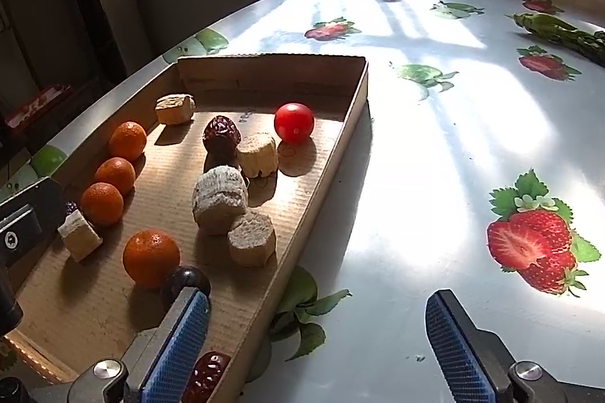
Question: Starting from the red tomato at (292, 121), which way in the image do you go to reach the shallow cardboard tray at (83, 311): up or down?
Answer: Down

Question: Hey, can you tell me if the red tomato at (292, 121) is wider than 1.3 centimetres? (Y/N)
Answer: Y

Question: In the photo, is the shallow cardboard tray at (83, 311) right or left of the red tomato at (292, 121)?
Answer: Left

